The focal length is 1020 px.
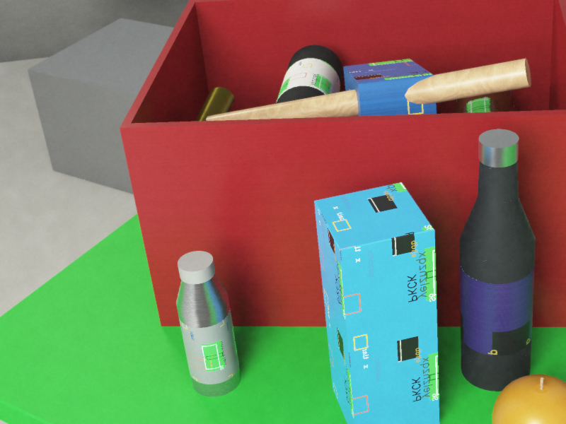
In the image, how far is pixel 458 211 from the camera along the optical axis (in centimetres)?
88.8

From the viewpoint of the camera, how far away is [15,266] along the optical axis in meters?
2.417

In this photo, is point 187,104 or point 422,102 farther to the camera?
point 187,104

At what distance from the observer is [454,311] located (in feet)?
3.107

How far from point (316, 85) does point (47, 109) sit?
178.7 cm

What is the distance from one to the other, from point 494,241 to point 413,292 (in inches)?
3.28

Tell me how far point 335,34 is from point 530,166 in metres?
0.347

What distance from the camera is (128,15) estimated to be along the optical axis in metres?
3.421

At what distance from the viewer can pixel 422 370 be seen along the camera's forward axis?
0.815 meters

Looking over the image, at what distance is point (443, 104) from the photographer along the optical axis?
1156 millimetres

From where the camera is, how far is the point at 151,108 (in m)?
0.952

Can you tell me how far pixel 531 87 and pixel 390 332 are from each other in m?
0.457

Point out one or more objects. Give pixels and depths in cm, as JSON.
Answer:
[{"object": "box", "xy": [380, 305], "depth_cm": 77.1}]

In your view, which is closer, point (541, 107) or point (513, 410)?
point (513, 410)

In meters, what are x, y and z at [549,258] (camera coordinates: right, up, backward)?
(0.235, -0.041, -0.903)

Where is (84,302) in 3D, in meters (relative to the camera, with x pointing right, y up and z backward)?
(-0.203, -0.093, -1.048)

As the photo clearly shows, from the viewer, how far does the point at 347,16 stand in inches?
43.83

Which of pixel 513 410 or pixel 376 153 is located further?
pixel 376 153
